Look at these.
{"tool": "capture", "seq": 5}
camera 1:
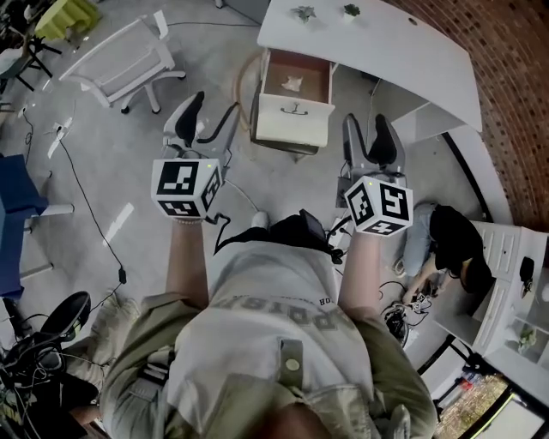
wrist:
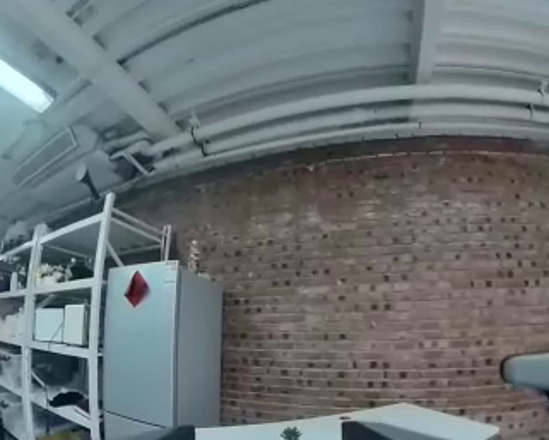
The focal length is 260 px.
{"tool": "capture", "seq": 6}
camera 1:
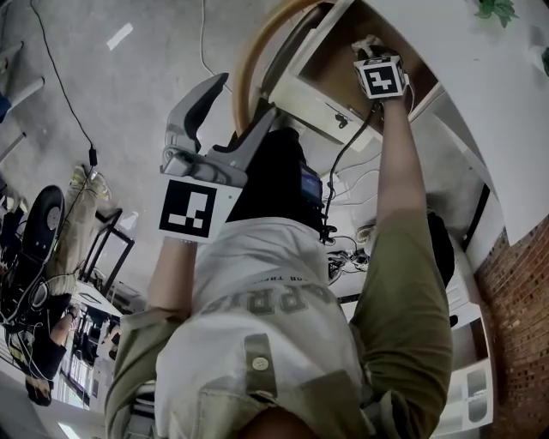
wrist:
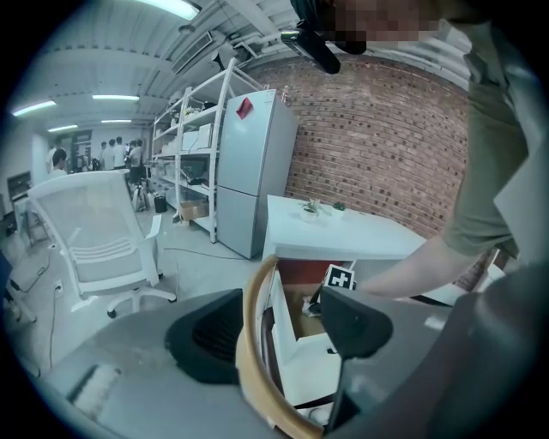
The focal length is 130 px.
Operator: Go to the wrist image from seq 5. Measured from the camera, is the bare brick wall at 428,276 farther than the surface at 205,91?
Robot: no
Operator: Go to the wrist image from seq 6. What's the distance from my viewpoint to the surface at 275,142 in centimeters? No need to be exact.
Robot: 93
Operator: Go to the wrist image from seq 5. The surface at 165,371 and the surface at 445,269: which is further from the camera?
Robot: surface at 445,269
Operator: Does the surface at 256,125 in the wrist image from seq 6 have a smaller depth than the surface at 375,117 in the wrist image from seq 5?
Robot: yes
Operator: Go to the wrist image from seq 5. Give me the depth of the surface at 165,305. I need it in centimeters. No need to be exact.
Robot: 111
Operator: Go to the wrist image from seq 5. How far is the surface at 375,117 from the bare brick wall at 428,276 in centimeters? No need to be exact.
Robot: 101
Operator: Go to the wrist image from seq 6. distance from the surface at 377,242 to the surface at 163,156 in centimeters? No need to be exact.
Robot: 300
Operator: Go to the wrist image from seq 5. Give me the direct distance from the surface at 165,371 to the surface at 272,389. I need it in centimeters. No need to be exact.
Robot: 71
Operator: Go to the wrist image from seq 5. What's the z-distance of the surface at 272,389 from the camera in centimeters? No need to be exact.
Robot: 133
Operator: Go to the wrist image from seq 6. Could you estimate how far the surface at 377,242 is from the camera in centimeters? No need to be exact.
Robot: 43
